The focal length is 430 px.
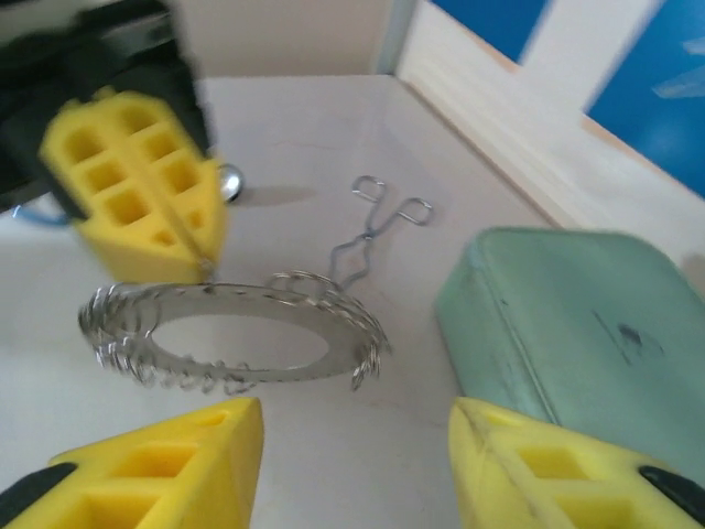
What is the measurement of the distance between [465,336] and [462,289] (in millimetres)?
42

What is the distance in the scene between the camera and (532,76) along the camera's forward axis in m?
0.599

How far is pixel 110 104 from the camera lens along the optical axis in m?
0.139

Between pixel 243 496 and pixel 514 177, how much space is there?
663 mm

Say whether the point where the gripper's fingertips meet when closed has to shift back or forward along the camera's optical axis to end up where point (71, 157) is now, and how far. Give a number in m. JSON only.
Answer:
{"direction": "forward", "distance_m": 0.038}

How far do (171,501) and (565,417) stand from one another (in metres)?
0.293

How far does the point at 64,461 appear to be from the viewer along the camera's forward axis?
6.5 cm

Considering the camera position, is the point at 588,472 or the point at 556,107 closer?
the point at 588,472

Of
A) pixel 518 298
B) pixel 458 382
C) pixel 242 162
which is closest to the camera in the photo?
pixel 518 298

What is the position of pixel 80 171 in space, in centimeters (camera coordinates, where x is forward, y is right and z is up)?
(13.1, -8.2, 2.8)

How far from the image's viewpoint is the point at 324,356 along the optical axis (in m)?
0.372

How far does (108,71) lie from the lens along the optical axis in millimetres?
143

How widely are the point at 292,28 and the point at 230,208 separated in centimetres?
41.1

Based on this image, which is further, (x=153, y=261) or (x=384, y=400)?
(x=384, y=400)

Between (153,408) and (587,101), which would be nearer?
(153,408)

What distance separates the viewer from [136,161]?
13.7 centimetres

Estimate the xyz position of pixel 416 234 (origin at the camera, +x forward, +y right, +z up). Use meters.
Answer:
(0.515, 0.079, 0.036)

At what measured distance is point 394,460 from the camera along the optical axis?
330 millimetres

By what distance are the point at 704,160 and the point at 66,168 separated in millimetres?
565

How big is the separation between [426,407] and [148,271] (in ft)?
0.937

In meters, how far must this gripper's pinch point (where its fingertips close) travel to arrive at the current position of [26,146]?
0.126

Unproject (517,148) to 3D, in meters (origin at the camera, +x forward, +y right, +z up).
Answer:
(0.644, 0.249, 0.174)

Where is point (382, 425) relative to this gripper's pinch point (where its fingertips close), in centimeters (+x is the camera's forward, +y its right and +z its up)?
(25.3, 2.5, -9.6)

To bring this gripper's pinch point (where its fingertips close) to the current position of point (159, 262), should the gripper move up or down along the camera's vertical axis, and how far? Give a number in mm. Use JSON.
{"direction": "up", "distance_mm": 34}

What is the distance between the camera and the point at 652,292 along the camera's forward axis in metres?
0.391

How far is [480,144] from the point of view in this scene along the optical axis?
0.704 meters

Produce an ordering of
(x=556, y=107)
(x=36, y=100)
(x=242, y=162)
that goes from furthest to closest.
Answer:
(x=556, y=107)
(x=242, y=162)
(x=36, y=100)
